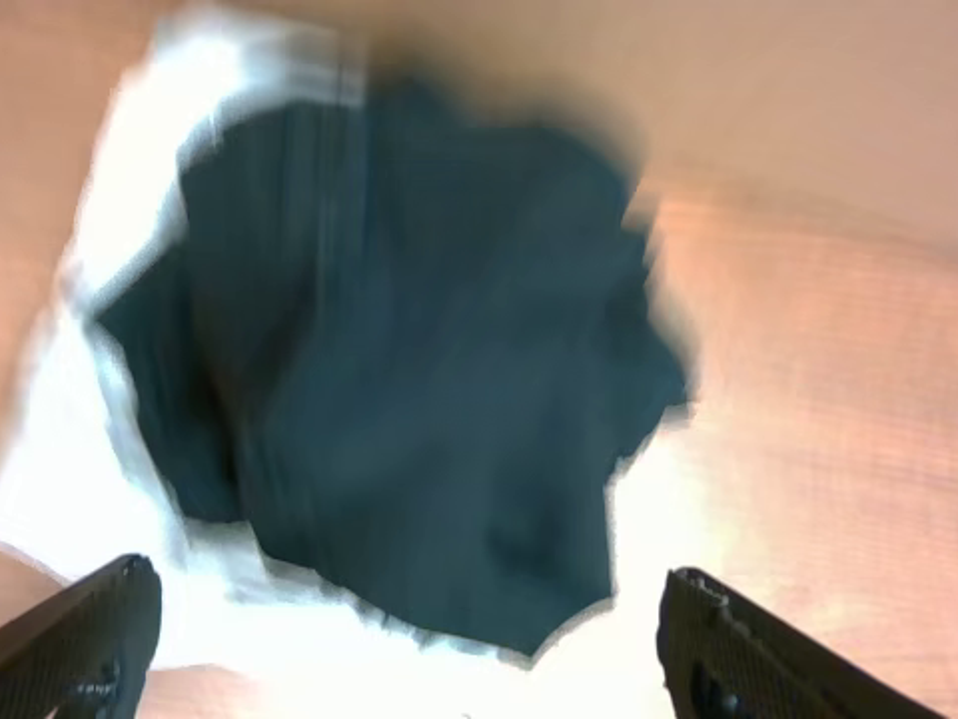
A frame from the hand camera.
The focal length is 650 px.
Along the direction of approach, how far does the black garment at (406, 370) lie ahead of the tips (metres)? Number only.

0.140

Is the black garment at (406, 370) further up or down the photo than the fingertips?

up

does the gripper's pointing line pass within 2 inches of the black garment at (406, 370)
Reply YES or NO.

YES

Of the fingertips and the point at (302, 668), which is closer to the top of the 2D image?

the fingertips

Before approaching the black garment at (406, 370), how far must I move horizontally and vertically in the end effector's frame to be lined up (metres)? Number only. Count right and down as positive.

[-0.003, 0.035]

